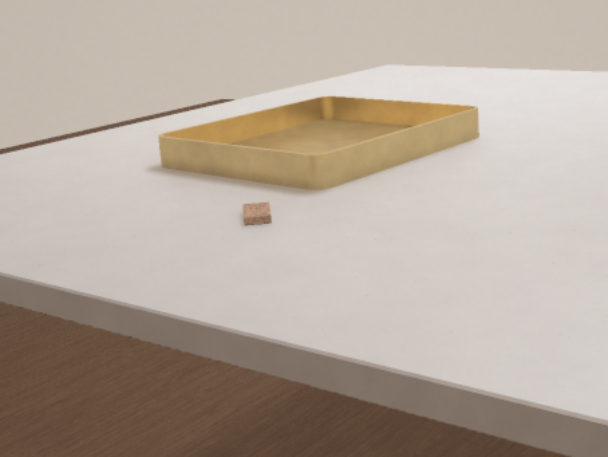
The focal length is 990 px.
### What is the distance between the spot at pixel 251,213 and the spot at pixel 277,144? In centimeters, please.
37.6 centimeters.

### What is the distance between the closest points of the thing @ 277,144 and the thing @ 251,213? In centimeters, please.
8.8 centimeters.

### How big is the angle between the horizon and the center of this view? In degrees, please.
16°.

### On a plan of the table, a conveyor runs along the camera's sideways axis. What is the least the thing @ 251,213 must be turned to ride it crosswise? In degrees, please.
3°.

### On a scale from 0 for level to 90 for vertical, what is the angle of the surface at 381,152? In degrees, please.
90°.

